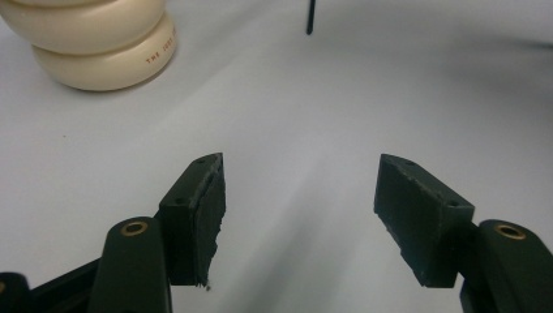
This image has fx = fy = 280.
As seen in the photo, which lies farther from the camera: the surface at (484, 232) or the surface at (307, 104)? Reply in plain English.
The surface at (307, 104) is further.
Give the 3D distance separating the surface at (480, 226) and the surface at (247, 271). Reply in plain English.
11.8 cm
Depth comparison between the surface at (247, 271) and the surface at (530, 85): which is farther? Reply in plain English.
The surface at (530, 85), it's more distant.
What's the depth of the surface at (384, 67) in this frame? Reply in plain English.
I'd say 25.4 cm.
How far does the surface at (275, 80) lie from the point of view of this shot? Reply in plain English.
I'd estimate 23.7 cm.
Check whether the distance from the camera to the surface at (480, 226) exceeds 10 cm.
Nope
Taking depth into account, what's the distance between the surface at (275, 80) and the surface at (307, 104)? Reply in plain English.
About 3.6 cm.
